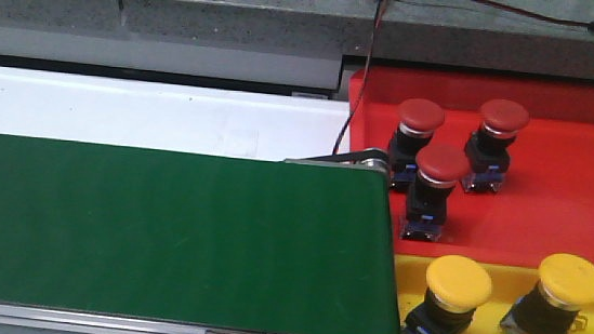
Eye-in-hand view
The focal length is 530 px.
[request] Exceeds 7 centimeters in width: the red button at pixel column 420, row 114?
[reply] no
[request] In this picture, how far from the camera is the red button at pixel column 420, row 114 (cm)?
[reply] 42.5 centimeters
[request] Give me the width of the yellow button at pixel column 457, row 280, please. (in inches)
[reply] 1.4 inches
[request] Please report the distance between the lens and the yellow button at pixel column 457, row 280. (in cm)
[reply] 31.5 centimeters
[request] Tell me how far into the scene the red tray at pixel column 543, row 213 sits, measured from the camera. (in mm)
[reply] 460 millimeters
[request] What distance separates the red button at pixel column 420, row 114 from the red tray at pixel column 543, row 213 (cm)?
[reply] 14.4 centimeters
